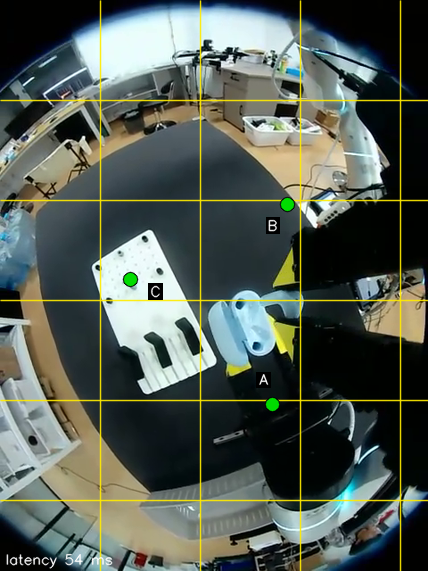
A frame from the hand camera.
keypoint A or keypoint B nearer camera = keypoint A
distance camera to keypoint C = 348 mm
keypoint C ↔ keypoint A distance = 371 mm
